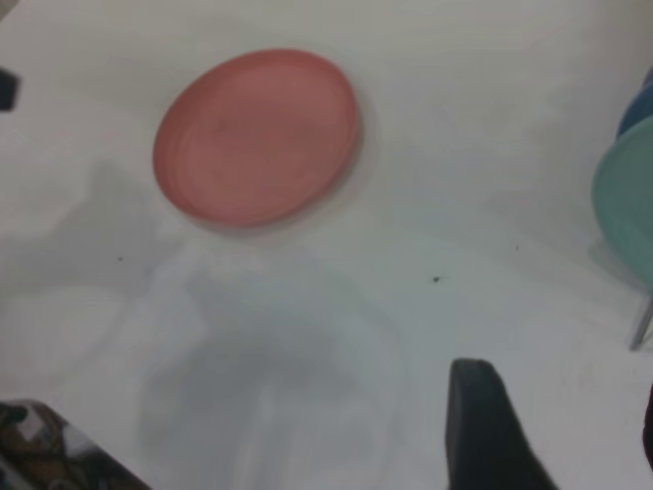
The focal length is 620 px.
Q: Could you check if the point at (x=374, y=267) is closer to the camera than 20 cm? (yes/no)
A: no
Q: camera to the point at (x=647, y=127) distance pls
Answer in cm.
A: Looks like 33.8 cm.
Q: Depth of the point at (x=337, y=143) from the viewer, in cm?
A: 57.7 cm from the camera.
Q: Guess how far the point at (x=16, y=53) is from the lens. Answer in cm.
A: Somewhere near 80.9 cm.
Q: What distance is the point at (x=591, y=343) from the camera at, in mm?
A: About 432 mm from the camera.
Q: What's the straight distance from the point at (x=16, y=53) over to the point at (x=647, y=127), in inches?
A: The distance is about 30.0 in.
